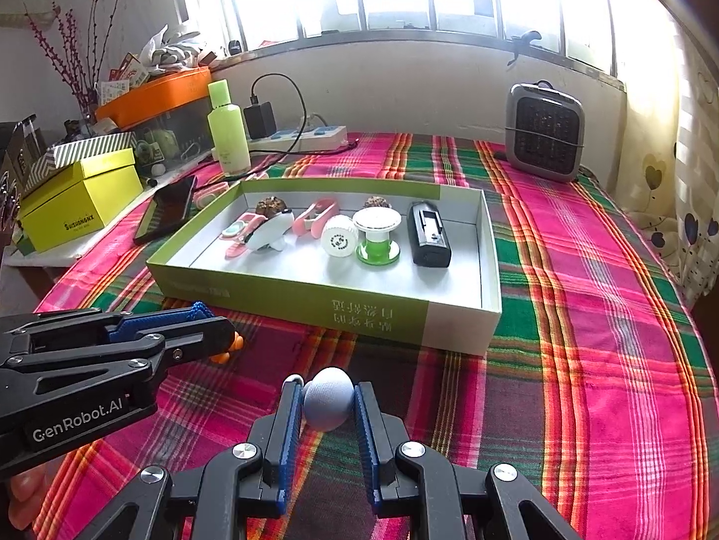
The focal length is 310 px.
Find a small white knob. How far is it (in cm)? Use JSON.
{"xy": [327, 398], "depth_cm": 11.0}
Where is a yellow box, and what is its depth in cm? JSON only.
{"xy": [78, 201], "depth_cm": 36.3}
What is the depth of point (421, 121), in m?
0.513
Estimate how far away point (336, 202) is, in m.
0.260
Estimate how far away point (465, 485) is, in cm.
6.4
